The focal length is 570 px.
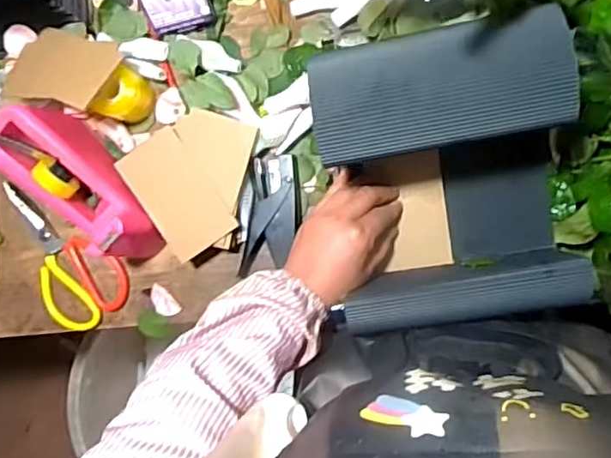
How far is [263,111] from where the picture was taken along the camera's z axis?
2.152ft

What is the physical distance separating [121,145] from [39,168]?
99mm

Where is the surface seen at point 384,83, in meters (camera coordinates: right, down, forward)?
(0.065, -0.118, 0.461)

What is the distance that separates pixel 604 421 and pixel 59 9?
25.70 inches

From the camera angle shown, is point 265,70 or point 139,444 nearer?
point 139,444

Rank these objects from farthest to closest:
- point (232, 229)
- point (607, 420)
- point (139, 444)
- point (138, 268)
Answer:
1. point (138, 268)
2. point (232, 229)
3. point (139, 444)
4. point (607, 420)

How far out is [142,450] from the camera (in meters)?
0.42

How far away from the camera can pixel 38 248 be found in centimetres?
71.5

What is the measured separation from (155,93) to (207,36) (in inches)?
3.64

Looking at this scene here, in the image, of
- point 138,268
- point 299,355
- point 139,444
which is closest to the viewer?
point 139,444

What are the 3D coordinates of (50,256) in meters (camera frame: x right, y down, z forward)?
(-0.312, 0.033, 0.711)

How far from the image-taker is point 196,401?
0.44 metres

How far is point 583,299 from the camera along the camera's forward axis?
487 millimetres

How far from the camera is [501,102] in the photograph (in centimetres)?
45.4

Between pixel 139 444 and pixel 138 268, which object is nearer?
pixel 139 444

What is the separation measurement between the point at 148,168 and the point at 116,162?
4.0 cm

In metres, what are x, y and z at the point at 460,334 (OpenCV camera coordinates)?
(0.141, 0.096, 0.513)

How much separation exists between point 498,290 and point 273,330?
199 millimetres

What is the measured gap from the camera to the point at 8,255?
73.3 centimetres

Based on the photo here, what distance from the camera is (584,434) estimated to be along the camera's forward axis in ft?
0.94

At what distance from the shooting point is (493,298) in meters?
0.49

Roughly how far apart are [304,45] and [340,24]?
0.05 m

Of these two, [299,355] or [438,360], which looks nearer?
[438,360]
